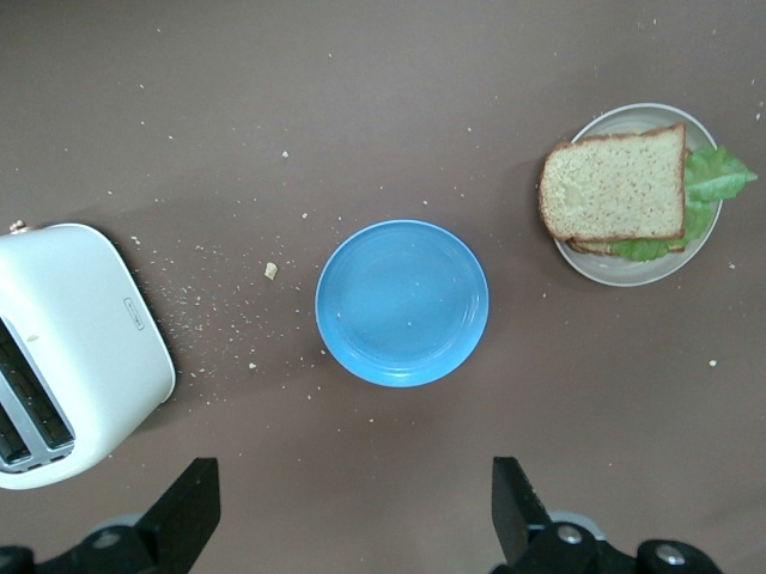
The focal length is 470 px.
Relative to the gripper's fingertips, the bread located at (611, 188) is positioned 24.4 cm to the right, 14.2 cm up and 33.2 cm forward.
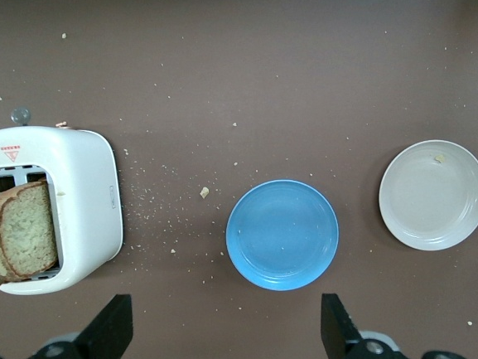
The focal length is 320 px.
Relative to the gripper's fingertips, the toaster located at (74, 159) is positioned 22.1 cm to the left, 6.5 cm up and 26.8 cm forward.
